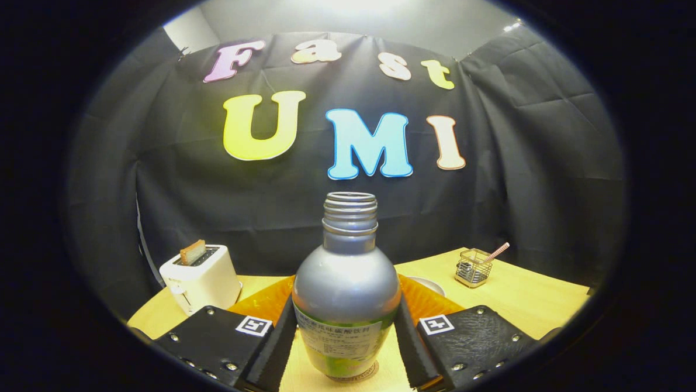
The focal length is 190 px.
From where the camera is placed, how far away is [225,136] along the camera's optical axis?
545 millimetres

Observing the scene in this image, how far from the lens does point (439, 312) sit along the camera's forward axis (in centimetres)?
7.6

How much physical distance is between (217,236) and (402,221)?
26.85 inches

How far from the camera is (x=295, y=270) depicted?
1.997 feet

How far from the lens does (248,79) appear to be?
55.8 cm

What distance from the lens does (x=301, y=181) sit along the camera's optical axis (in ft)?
2.009

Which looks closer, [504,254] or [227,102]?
[227,102]

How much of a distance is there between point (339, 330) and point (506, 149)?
1.060 meters

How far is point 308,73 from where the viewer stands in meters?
0.611

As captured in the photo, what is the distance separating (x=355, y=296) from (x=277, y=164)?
0.589 m

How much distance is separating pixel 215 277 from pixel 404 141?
30.88 inches

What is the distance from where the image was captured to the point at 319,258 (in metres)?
0.096

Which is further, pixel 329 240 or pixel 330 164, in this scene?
pixel 330 164

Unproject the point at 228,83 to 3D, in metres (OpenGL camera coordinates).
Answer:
(-0.491, 0.531, -0.537)

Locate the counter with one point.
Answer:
(522, 300)

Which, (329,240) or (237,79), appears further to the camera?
(237,79)

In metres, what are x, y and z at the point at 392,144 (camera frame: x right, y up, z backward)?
(0.167, 0.222, -0.687)

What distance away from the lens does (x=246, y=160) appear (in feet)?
1.862
